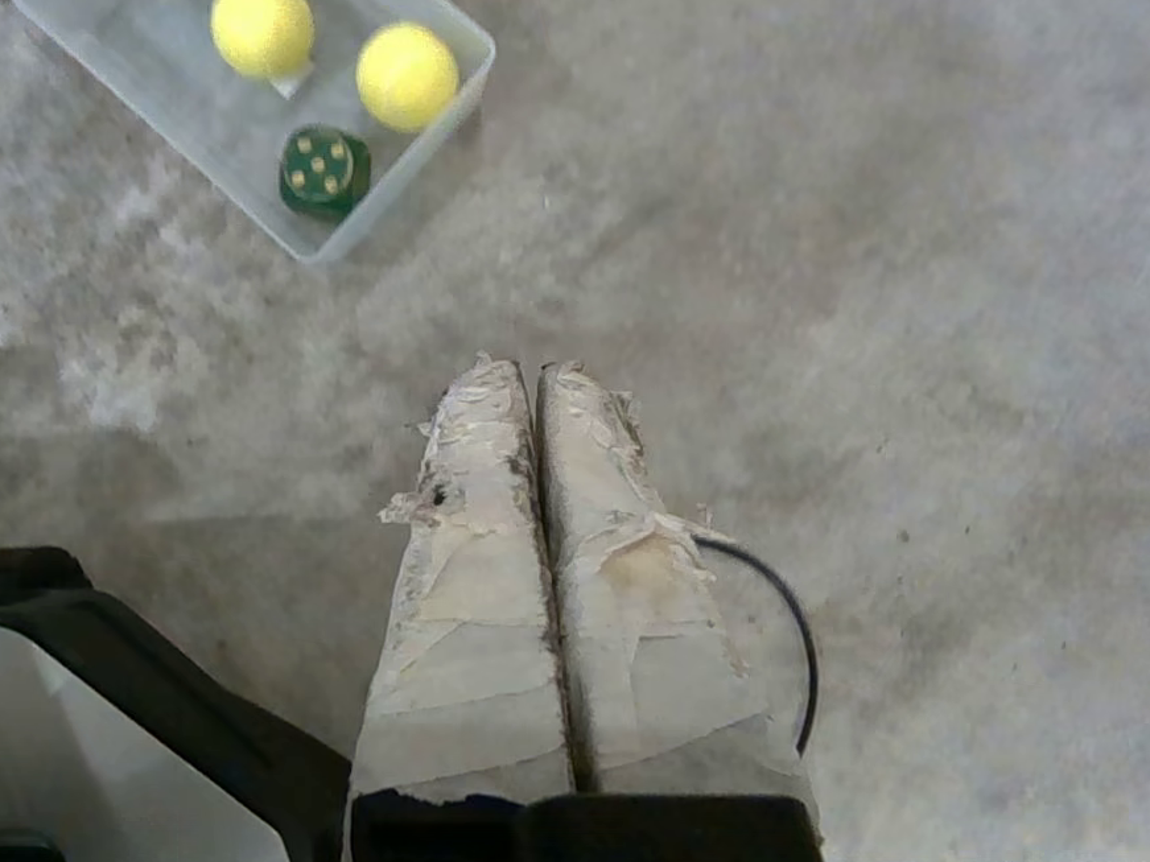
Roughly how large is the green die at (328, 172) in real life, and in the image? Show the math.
Real size ≈ 5.7 cm
Endpoints: (281, 160), (368, 183)
Size in the image = √((368 − 281)² + (183 − 160)²) = 90 px
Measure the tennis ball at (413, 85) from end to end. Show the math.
Real size ≈ 6.4 cm
Endpoints: (369, 40), (440, 112)
Size in the image = √((440 − 369)² + (112 − 40)²) = 101 px
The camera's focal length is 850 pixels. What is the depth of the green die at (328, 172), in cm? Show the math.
Distance = focal length × real size / size in the image = 850 × 5.7 / 90 = 53.8 cm
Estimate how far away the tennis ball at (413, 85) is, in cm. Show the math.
Distance = focal length × real size / size in the image = 850 × 6.4 / 101 = 53.9 cm
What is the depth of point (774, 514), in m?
0.585
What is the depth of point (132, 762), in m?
0.364
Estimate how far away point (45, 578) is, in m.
0.534
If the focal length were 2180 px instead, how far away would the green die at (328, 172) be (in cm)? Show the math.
Distance = focal length × real size / size in the image = 2180 × 5.7 / 90 = 138.1 cm
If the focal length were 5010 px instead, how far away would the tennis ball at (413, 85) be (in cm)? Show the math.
Distance = focal length × real size / size in the image = 5010 × 6.4 / 101 = 317.5 cm
